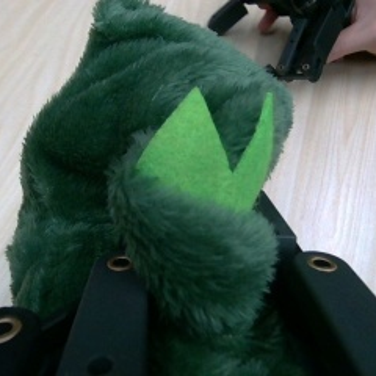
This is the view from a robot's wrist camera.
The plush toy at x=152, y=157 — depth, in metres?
0.08 metres, roughly.
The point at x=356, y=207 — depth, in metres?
0.30 metres, roughly.
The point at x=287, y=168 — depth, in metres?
0.31 metres, roughly.
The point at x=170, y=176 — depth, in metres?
0.08 metres, roughly.
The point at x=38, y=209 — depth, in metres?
0.11 metres, roughly.
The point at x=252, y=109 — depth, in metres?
0.09 metres, roughly.
